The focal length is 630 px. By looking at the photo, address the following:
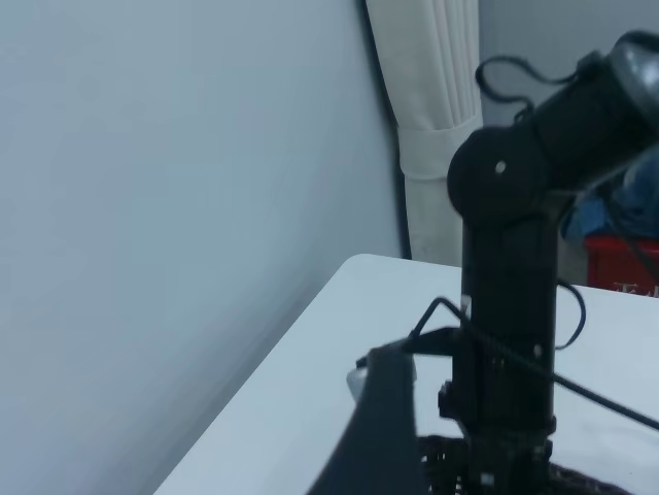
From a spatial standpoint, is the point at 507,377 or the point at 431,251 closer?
the point at 507,377

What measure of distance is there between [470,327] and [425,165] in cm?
116.0

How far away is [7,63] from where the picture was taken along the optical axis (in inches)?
26.06

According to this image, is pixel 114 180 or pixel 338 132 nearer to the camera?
pixel 114 180

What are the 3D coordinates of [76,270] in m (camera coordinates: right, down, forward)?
(-0.316, 0.019, 0.773)

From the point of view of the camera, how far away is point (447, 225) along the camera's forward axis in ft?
5.476

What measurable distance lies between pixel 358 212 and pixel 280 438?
0.744 m

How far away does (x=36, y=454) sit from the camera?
0.757m

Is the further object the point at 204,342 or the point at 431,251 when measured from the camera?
the point at 431,251

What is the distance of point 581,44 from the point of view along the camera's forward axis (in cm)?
145.1

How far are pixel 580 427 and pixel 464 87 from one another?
915mm

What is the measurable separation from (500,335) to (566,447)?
364mm

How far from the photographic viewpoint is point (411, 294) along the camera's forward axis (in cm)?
101.5

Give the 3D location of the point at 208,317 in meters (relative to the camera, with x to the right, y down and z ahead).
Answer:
(-0.206, 0.099, 1.015)

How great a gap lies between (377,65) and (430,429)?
3.037 ft

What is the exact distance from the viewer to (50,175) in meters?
0.724

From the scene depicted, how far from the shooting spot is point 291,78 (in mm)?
1138

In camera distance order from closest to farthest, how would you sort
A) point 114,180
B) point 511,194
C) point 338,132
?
point 511,194 < point 114,180 < point 338,132

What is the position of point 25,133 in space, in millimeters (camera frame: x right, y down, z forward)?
(-337, -132, 689)

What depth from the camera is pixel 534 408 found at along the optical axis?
42.1 cm

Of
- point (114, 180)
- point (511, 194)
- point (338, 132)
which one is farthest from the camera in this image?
point (338, 132)

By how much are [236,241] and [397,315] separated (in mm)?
297

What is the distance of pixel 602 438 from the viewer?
0.716 m
